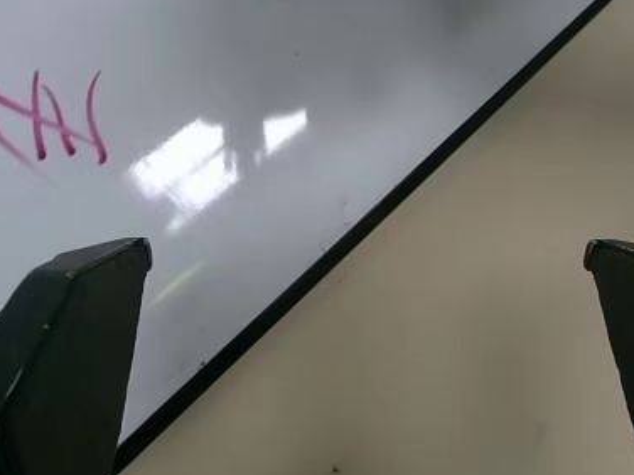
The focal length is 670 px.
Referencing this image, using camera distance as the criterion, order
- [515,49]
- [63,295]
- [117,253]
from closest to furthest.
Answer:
[63,295], [117,253], [515,49]

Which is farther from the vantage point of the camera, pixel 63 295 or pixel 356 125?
pixel 356 125

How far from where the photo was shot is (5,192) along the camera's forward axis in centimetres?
16.5

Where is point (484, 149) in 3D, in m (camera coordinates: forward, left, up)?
(0.217, -0.055, 0.029)

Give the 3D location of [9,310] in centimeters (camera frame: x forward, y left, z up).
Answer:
(7.1, 3.3, -0.8)

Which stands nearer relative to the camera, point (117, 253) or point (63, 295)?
point (63, 295)

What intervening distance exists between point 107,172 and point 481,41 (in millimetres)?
135

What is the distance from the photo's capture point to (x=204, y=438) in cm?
16.7

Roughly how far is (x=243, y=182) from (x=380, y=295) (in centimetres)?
5.0

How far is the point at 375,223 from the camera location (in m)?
0.198

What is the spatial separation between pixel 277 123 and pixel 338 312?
57 mm

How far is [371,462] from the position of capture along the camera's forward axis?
167 mm

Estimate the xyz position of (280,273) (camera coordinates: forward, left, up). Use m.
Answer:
(0.185, 0.010, -0.010)

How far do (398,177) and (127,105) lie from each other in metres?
0.083

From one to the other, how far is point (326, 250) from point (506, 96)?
0.091m

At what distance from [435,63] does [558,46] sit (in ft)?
0.186

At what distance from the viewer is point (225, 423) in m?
0.169

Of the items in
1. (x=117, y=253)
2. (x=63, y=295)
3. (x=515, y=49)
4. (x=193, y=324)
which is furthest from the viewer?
(x=515, y=49)

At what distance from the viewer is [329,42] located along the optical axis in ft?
0.674

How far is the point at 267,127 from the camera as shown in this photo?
0.193m

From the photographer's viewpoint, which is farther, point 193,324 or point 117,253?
point 193,324

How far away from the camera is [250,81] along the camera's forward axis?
0.194 m

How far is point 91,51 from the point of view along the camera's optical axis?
0.588ft
